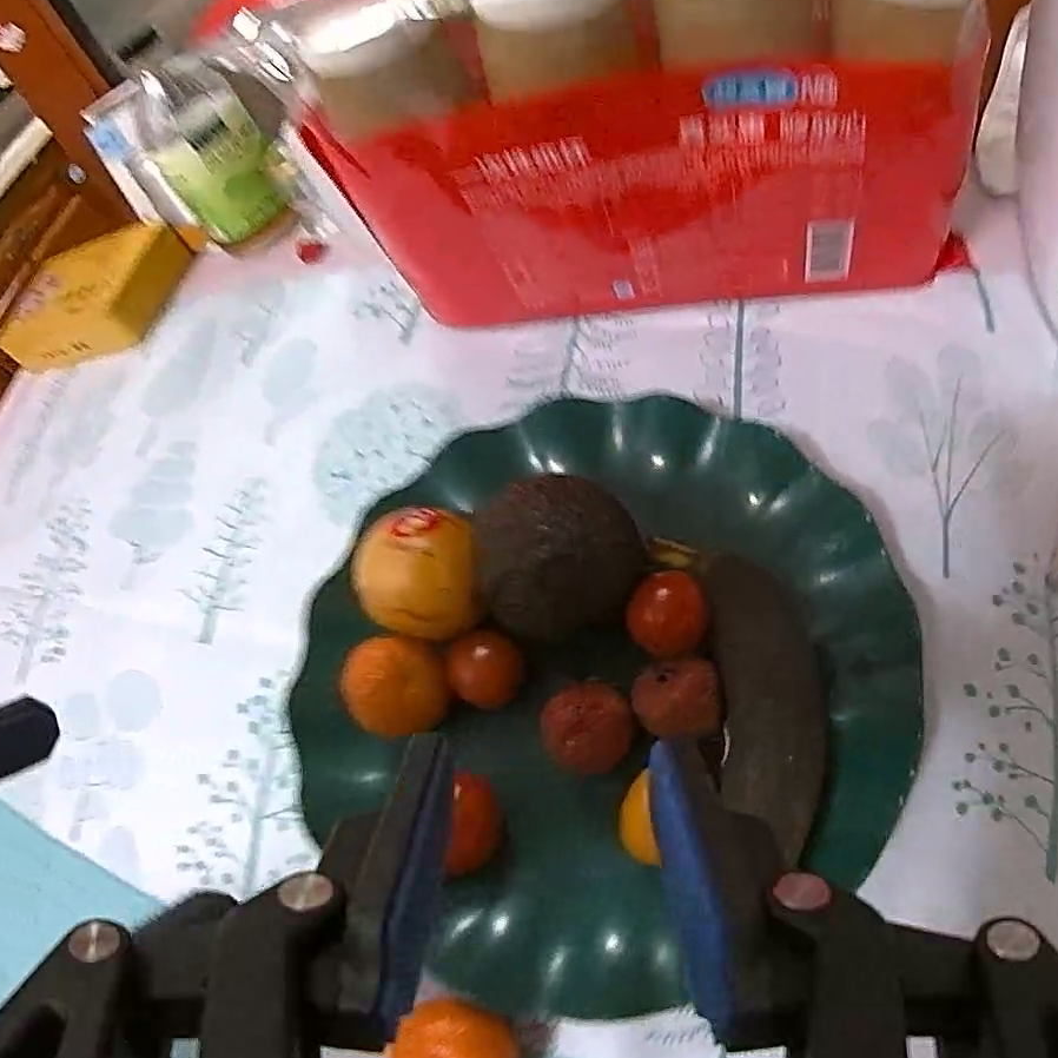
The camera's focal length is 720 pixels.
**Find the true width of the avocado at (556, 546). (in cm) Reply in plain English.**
A grasp on the avocado at (556, 546) requires a jaw opening of about 5.8 cm.

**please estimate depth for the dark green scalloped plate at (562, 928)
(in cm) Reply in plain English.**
The camera sees the dark green scalloped plate at (562, 928) at a depth of 23.4 cm.

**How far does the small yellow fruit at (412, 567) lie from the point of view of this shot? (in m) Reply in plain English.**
The distance from the camera to the small yellow fruit at (412, 567) is 0.258 m.

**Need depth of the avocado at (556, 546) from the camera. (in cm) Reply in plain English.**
Relative to the camera, the avocado at (556, 546) sits at a depth of 23.8 cm.

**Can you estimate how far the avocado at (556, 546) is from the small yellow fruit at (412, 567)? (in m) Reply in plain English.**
The real-world distance between the small yellow fruit at (412, 567) and the avocado at (556, 546) is approximately 0.056 m.

